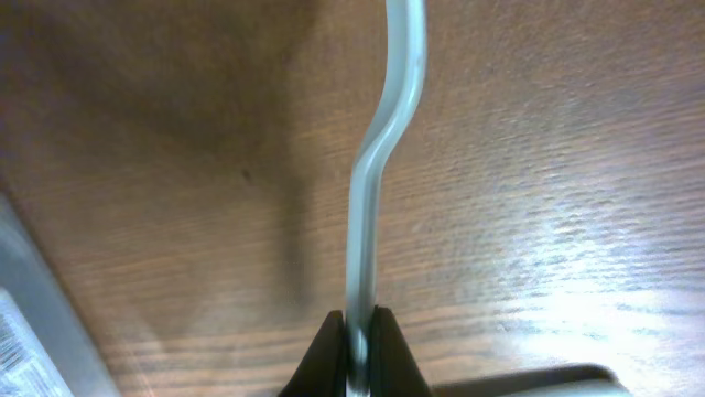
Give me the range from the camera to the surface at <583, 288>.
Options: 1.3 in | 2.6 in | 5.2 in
5.2 in
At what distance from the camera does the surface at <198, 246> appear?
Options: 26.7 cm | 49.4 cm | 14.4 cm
14.4 cm
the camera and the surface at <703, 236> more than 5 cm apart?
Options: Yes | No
Yes
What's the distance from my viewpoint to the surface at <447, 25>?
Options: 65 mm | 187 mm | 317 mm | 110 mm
110 mm
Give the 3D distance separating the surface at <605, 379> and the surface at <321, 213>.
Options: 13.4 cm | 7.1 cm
13.4 cm
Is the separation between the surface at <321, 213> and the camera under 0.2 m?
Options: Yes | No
Yes
